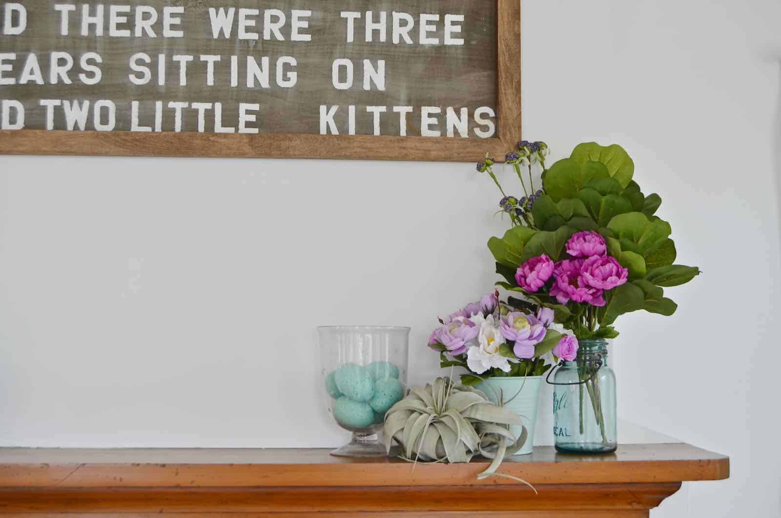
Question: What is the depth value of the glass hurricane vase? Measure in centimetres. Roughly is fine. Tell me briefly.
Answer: Maybe 168 centimeters.

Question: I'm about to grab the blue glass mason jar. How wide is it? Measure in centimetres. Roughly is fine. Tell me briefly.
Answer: About 10 centimeters, judging by the image.

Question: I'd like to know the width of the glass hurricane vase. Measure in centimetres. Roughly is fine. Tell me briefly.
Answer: Just about 13 centimeters.

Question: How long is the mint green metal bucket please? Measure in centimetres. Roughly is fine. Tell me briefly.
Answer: Roughly 12 centimeters.

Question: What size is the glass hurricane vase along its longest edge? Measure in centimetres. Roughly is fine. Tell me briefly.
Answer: around 20 centimeters

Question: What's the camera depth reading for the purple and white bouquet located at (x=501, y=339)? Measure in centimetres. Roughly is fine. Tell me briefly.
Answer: Estimated at 166 centimeters.

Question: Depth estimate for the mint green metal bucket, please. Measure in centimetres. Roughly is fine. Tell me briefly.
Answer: 169 centimeters.

